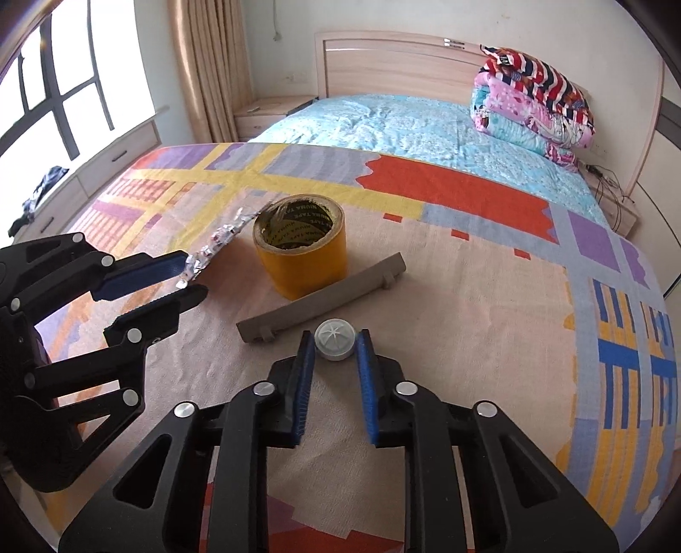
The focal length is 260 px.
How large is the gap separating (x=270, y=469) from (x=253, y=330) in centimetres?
7.0

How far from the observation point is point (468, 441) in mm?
61

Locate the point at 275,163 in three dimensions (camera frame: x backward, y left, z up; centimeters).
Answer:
(-24.4, 6.6, 11.7)

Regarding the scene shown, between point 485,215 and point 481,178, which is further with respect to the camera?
point 481,178

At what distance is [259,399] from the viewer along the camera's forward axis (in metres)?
0.072

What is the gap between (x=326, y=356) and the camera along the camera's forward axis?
0.404 ft

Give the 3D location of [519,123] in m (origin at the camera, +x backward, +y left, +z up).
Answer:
(-0.861, -0.853, 0.735)

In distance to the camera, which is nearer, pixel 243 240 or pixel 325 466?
pixel 325 466

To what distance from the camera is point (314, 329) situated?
0.136m

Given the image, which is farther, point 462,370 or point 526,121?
point 526,121

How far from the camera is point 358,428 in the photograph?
104mm

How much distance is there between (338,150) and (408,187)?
0.094 meters

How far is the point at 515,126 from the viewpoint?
0.879 meters

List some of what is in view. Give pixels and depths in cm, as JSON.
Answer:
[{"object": "blanket", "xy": [468, 323], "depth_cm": 13.1}, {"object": "white cap", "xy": [335, 340], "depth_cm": 12.4}]

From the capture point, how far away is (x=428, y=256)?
160 millimetres

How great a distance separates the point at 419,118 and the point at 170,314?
1338mm

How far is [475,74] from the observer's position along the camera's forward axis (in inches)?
40.93

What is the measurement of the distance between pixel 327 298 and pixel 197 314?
0.084 m
